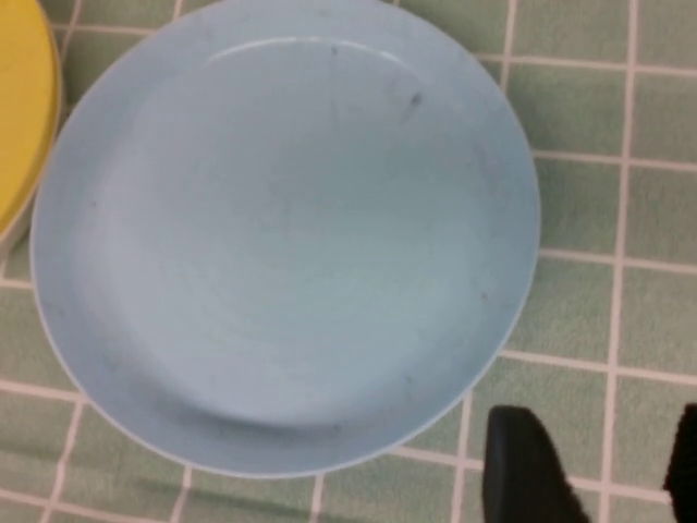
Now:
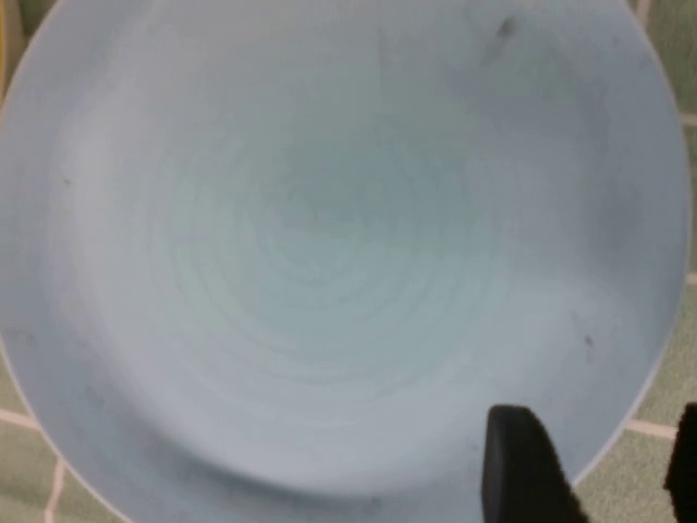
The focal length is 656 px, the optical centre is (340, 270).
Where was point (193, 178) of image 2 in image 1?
[194, 199]
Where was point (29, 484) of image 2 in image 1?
[45, 444]
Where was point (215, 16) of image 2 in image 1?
[214, 91]
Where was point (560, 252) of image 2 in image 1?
[461, 240]
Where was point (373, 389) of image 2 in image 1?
[332, 345]
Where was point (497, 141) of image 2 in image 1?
[414, 170]
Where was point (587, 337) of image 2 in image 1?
[482, 294]
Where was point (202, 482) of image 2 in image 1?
[197, 423]
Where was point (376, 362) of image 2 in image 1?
[334, 325]
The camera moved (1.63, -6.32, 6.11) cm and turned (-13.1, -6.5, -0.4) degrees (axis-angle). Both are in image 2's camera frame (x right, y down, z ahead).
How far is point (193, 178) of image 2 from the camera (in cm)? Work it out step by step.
In image 1: (194, 199)
Lens distortion: small
Without the rotation = (194, 199) rotated by (13.1, 6.5, 0.4) degrees = (266, 43)
Disparity in y = 43 - 178 = -135 px
Pixels from centre = 43 - 270 = -227 px
Depth = (focal length * move down - pixels from centre * move ahead) / disparity = (656 * (-6.32) - (-227) * 6.11) / (-135) = (-4145.92 - (-1386.97)) / (-135) = -2758.95 / (-135) = 20.4 cm
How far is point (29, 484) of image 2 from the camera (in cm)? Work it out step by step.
In image 1: (45, 444)
Lens distortion: small
Without the rotation = (45, 444) rotated by (13.1, 6.5, 0.4) degrees = (138, 284)
Disparity in y = 284 - 484 = -200 px
Pixels from centre = 284 - 270 = 14 px
Depth = (focal length * move down - pixels from centre * move ahead) / disparity = (656 * (-6.32) - 14 * 6.11) / (-200) = (-4145.92 - 85.54) / (-200) = -4231.46 / (-200) = 21.2 cm
